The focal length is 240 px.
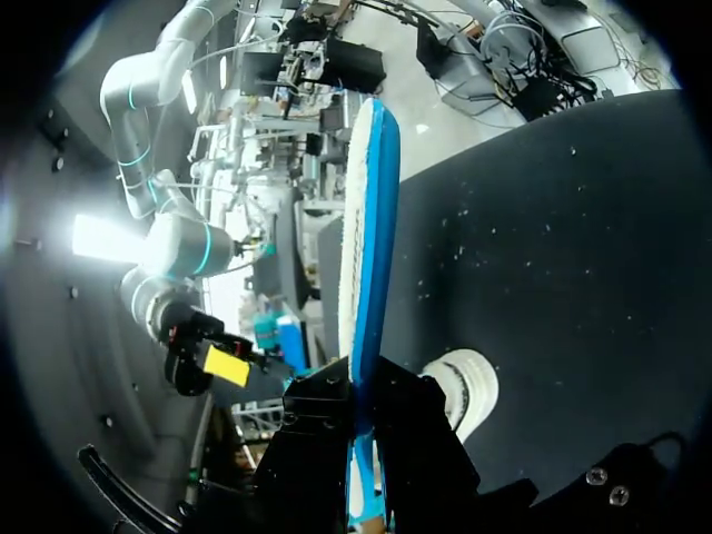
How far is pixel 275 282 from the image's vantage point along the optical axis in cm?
217.8

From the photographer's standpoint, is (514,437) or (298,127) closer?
(514,437)

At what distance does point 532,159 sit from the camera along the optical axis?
13.5 centimetres

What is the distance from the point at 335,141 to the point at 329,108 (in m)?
0.435

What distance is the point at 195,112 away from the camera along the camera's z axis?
2832mm

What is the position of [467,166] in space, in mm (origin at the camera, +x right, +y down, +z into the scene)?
(104, -105, 199)

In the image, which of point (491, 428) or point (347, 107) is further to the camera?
point (347, 107)

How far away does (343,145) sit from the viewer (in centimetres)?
205.4

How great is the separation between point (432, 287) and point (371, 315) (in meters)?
0.206

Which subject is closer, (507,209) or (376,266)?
(376,266)

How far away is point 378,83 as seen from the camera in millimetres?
1589

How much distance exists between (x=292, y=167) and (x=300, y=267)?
9.416 feet

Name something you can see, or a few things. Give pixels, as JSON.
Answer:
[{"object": "insole", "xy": [365, 256]}]

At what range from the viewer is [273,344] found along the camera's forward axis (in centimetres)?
186.1

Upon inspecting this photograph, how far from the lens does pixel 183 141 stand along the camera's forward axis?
2891mm

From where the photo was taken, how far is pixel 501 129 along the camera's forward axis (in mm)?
691

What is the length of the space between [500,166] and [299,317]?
4.508 ft

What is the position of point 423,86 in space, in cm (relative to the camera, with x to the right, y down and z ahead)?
(40.0, -122.2, 114.3)
